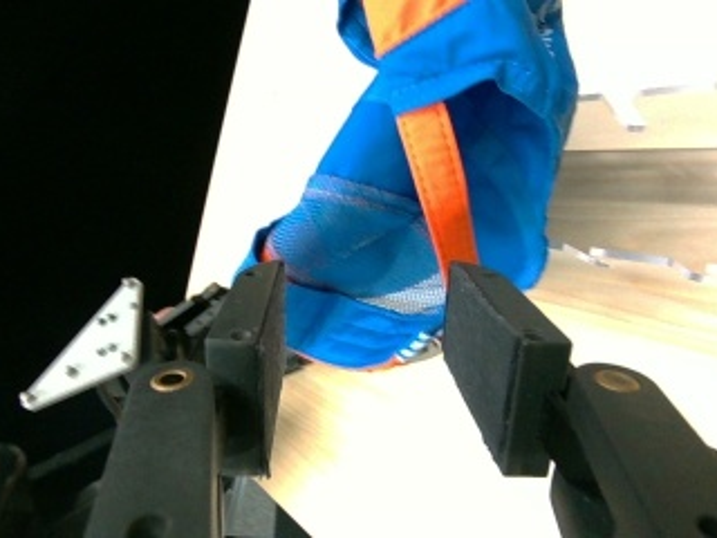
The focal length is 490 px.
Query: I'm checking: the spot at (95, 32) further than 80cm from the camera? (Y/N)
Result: Y.
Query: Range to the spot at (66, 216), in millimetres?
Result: ~1102mm.
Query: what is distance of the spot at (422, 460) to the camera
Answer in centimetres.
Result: ~32.1cm.
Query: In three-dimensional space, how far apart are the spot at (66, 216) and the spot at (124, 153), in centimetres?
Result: ~20.4cm.
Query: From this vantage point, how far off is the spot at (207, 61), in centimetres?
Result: ~122.3cm.
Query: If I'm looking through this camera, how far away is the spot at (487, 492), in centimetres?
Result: ~28.6cm.
